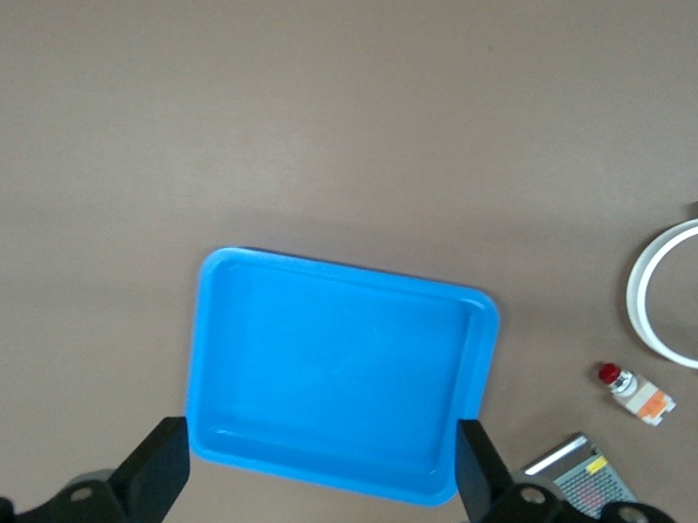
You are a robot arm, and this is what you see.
Query: What is the depth value of the surface at (x=432, y=11), in meters?
Result: Roughly 0.482 metres
Query: the depth at the surface at (x=405, y=262), in meters?
Result: Roughly 0.518 metres
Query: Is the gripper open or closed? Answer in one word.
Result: Open
Query: How far does the tray @ (x=341, y=373) lie from the point of view of this shot, in meters?
Result: Roughly 0.539 metres
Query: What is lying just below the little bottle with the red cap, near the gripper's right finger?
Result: A calculator
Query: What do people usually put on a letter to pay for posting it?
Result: A postage stamp
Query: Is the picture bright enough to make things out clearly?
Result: Yes, the lighting is soft and even enough to see everything clearly.
